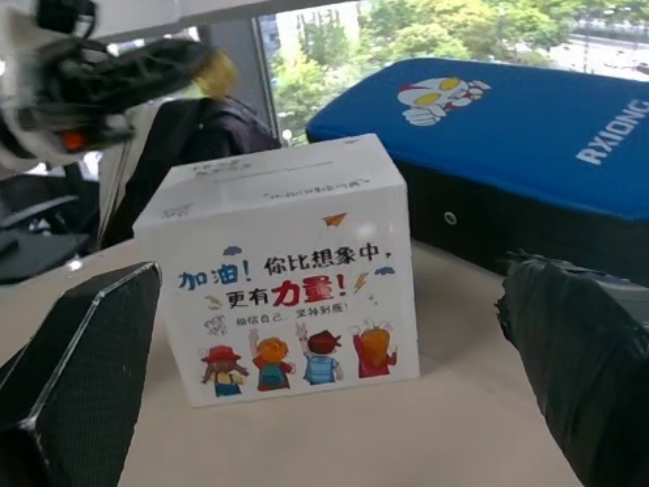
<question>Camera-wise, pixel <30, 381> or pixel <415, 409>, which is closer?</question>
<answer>pixel <30, 381></answer>
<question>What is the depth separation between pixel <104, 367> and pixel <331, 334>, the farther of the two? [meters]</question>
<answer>0.277</answer>
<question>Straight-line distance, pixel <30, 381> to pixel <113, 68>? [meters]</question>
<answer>0.266</answer>
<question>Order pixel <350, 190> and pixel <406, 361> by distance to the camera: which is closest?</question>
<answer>pixel <350, 190></answer>
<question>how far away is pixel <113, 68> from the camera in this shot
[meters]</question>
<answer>0.283</answer>
